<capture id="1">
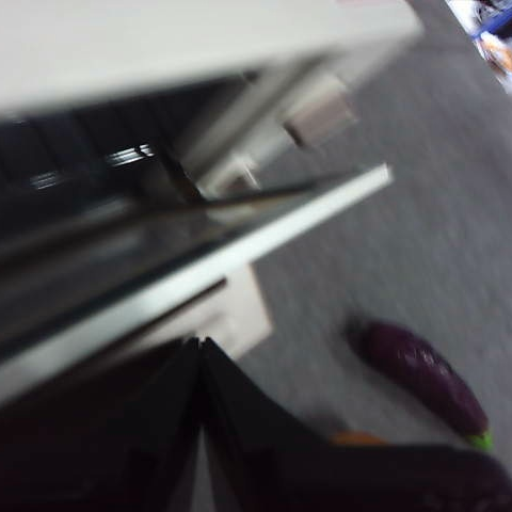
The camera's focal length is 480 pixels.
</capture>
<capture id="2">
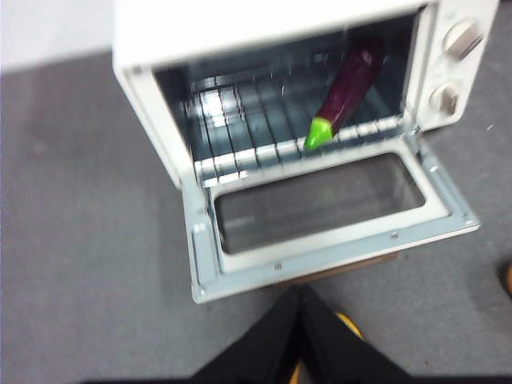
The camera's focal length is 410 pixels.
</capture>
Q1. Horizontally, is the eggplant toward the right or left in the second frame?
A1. Right

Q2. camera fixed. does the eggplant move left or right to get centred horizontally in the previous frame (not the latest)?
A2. Left

